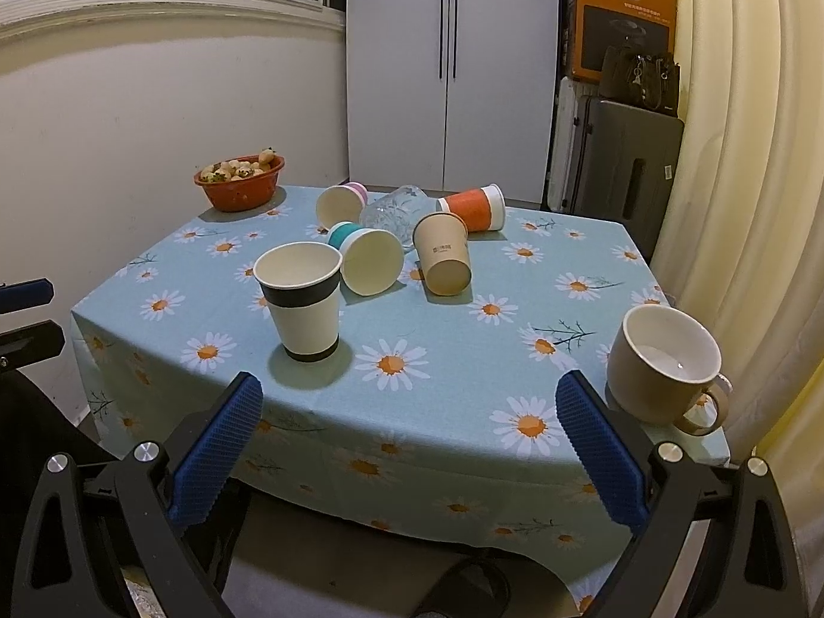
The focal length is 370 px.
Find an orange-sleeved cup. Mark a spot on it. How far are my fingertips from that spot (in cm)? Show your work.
Where the fingertips would meet: pixel (409, 376), depth ≈ 12.9 cm
Orange-sleeved cup: pixel (482, 208), depth ≈ 51.5 cm
Ahead = object depth - fingertip depth = 51.5 - 12.9 = 38.6 cm
Right of the fingertips ≈ 10.8 cm
Down from the fingertips ≈ -13.3 cm
Straight-line distance = √(ahead² + right² + down²) = √(38.6² + 10.8² + (-13.3)²) = 42.2 cm
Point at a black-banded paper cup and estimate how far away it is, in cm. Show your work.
Location: (290, 263)
Edges: (297, 242), (297, 360)
Span in the image = 360 - 242 = 118 px
True span ≈ 10.7 cm
Depth = focal length × true span / span in the image = 370 × 10.7 / 118 = 33.6 cm
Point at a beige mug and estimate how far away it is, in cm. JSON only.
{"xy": [664, 359], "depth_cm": 27.4}
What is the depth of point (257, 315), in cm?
37.6
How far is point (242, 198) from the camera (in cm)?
60.8
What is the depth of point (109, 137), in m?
0.57
